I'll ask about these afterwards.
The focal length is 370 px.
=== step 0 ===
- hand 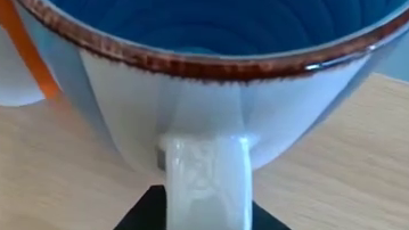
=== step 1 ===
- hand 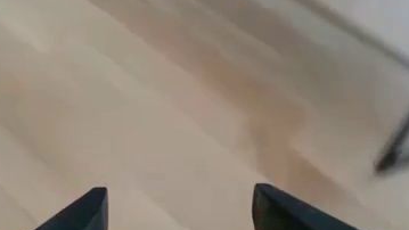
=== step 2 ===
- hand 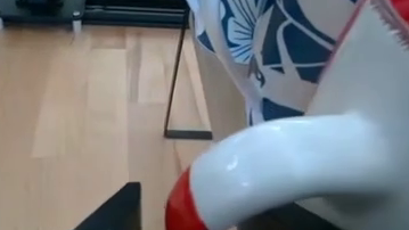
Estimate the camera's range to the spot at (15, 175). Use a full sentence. Seen from the camera, the spot at (15, 175) lies at a depth of 314 mm.
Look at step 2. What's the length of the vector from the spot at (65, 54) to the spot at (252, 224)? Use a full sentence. The spot at (65, 54) and the spot at (252, 224) are 432 mm apart.
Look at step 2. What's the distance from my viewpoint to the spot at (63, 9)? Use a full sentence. From the lens, the spot at (63, 9) is about 494 mm away.
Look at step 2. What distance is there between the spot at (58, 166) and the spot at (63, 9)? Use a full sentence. Between the spot at (58, 166) and the spot at (63, 9), the distance is 258 mm.
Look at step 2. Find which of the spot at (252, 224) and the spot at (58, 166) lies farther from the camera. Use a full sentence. Ranking the spot at (252, 224) and the spot at (58, 166) by depth, the farther comes out as the spot at (58, 166).
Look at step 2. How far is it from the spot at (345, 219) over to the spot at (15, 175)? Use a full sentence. The distance separating the spot at (345, 219) and the spot at (15, 175) is roughly 312 mm.
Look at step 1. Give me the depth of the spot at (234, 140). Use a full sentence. The distance between the lens and the spot at (234, 140) is 414 mm.
